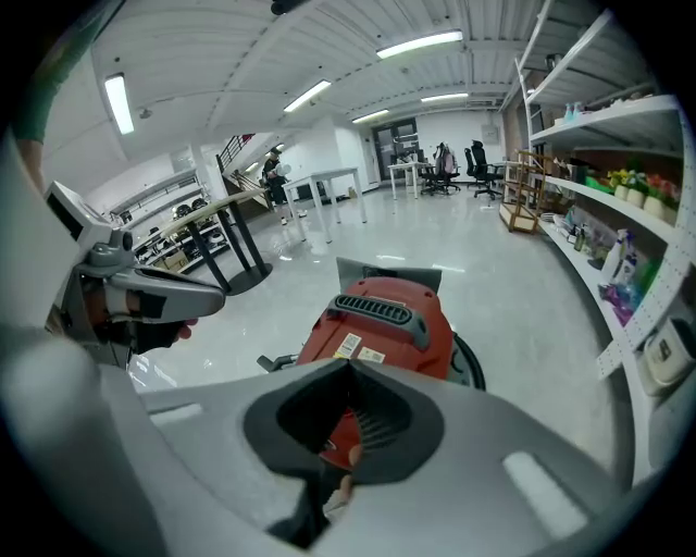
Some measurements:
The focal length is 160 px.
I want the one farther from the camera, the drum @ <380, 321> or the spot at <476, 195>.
The spot at <476, 195>.

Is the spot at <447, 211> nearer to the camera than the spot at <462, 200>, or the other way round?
The spot at <447, 211>.

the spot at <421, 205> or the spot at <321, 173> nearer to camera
The spot at <321, 173>.

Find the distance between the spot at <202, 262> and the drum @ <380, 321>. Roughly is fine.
13 feet.

